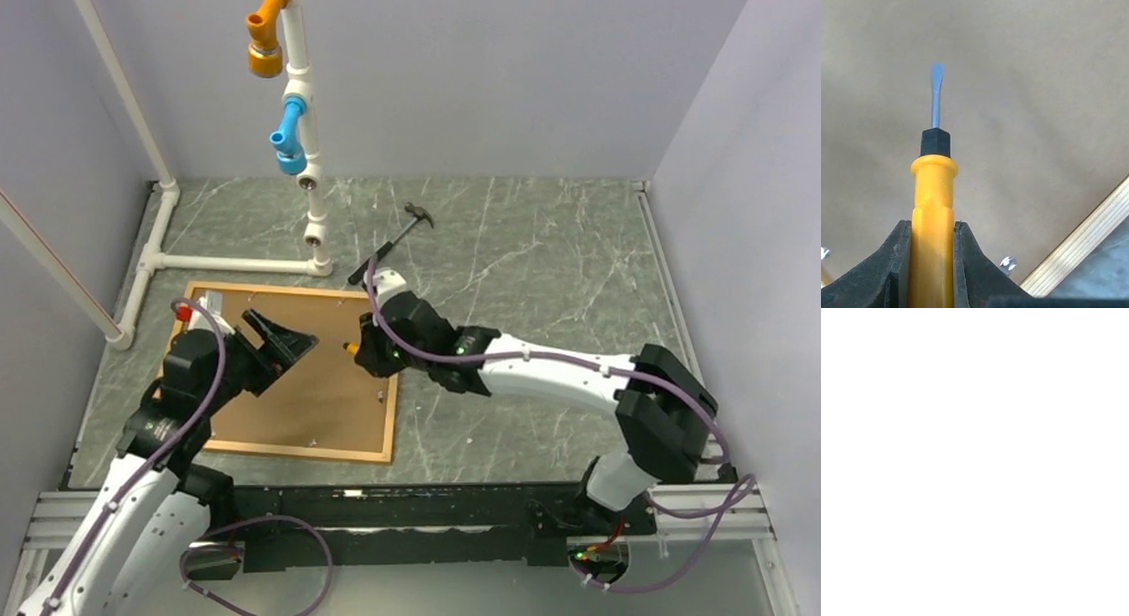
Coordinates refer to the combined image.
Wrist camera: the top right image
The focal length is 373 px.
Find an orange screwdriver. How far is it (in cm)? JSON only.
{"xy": [933, 211], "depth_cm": 13.2}
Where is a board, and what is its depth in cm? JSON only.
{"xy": [1059, 91], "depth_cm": 23.7}
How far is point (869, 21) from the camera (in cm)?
28.4
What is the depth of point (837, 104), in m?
0.29
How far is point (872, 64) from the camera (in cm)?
28.2
